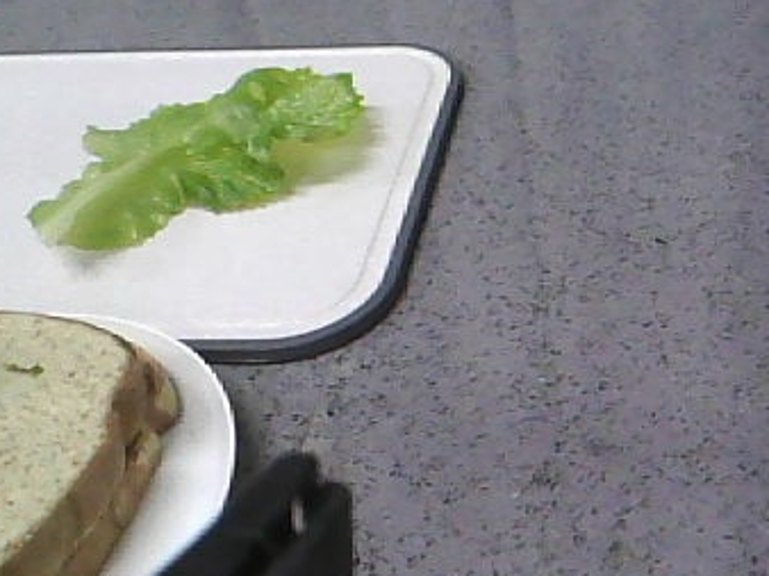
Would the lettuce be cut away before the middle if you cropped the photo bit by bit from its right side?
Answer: no
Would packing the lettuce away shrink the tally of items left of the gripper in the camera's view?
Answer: yes
